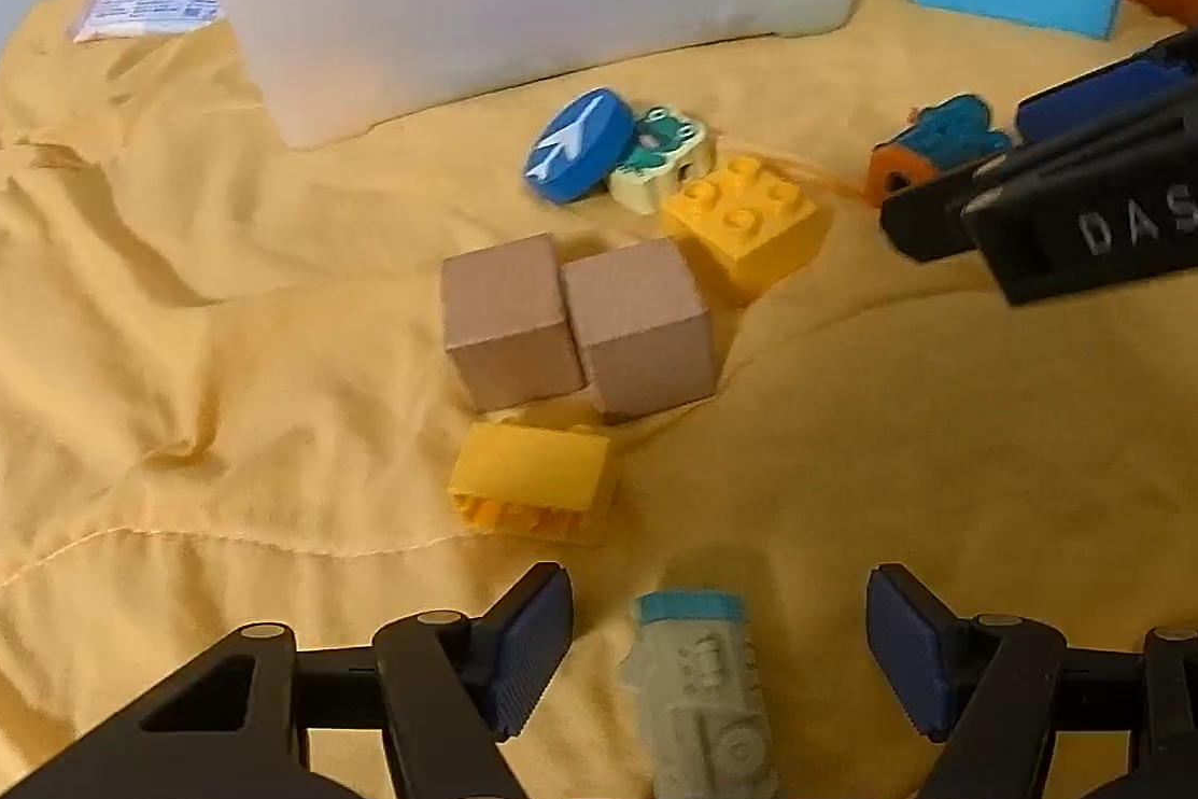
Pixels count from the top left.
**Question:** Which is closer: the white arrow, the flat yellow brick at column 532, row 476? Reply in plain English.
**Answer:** The flat yellow brick is in front.

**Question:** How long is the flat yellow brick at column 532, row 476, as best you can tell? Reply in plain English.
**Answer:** close to 0.035 m

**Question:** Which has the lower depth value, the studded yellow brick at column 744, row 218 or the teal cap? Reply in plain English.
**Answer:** The teal cap is closest.

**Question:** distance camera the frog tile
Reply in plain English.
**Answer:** Close to 0.228 m.

